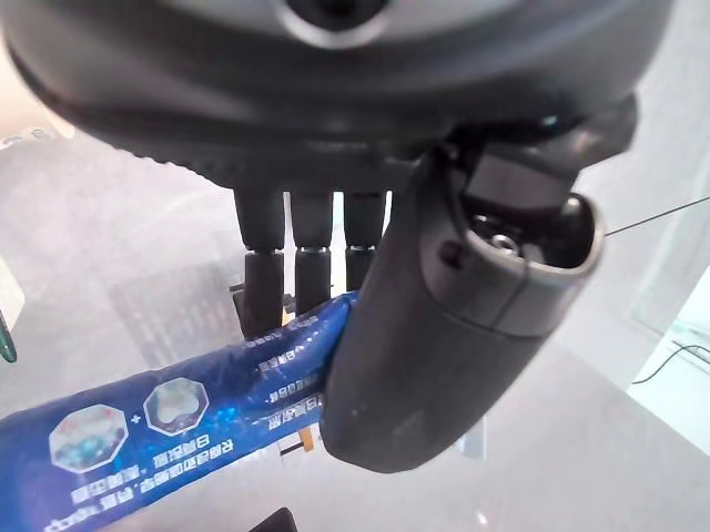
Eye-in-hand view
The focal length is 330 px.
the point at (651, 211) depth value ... 30.2 inches.
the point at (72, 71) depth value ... 1.8 inches.
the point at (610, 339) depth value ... 39.5 inches.
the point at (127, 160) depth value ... 12.4 inches.
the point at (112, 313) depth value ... 14.7 inches.
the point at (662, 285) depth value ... 39.2 inches.
